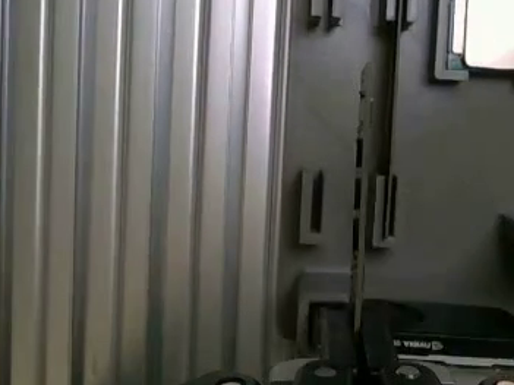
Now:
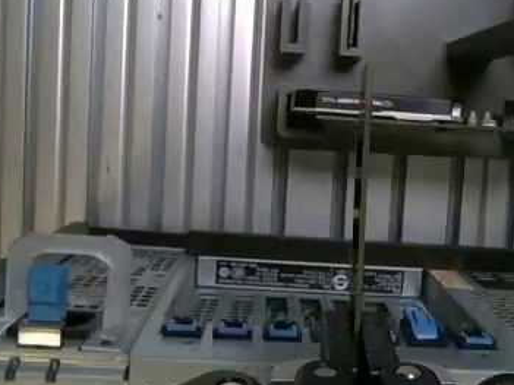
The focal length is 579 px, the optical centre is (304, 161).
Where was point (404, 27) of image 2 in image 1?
[449, 197]
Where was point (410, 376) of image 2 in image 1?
on the gripper
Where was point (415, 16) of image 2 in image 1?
[462, 184]
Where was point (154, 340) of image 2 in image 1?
out of view
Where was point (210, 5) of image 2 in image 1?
[215, 172]
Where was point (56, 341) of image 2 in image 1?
out of view
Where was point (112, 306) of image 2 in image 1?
out of view
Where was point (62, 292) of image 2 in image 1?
out of view
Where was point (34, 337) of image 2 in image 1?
out of view
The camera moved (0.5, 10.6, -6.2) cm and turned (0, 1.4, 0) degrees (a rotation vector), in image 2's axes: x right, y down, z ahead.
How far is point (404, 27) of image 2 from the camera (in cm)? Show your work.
In image 1: (449, 197)
Lens distortion: small
Corrected for the turn = (449, 197) rotated by (0, -1.4, 0) degrees = (434, 197)
Shift in y = 197 - 27 = 170 px
Pixels from centre = 197 - 161 = 36 px
Depth = (focal length × move down - pixels from centre × move ahead) / shift = (579 × 10.6 - 36 × (-6.2)) / 170 = (6137.4 - (-223.2)) / 170 = 6360.6 / 170 = 37.4 cm
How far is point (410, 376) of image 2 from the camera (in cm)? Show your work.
In image 1: it moves with the camera, so can't triangulate
Depth ≈ 10.8 cm
